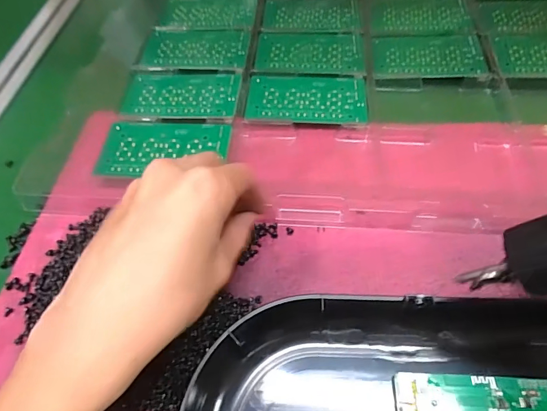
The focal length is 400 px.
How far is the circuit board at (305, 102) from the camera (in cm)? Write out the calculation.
Edges: (247, 99), (367, 102)
True size ≈ 10.9 cm
Size in pixels = √((367 - 247)² + (102 - 99)²) = 120 px
Distance from the camera = focal length · true size / size in pixels = 400 · 10.9 / 120 = 36.3 cm
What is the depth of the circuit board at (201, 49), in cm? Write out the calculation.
Edges: (143, 49), (247, 49)
True size ≈ 10.7 cm
Size in pixels = 247 - 143 = 104 px
Distance from the camera = focal length · true size / size in pixels = 400 · 10.7 / 104 = 41.2 cm
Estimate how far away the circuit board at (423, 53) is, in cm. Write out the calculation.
Edges: (372, 59), (483, 55)
True size ≈ 11.0 cm
Size in pixels = √((483 - 372)² + (59 - 55)²) = 111 px
Distance from the camera = focal length · true size / size in pixels = 400 · 11.0 / 111 = 39.6 cm
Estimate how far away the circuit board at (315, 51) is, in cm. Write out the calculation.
Edges: (256, 53), (362, 55)
True size ≈ 10.8 cm
Size in pixels = √((362 - 256)² + (55 - 53)²) = 106 px
Distance from the camera = focal length · true size / size in pixels = 400 · 10.8 / 106 = 40.8 cm
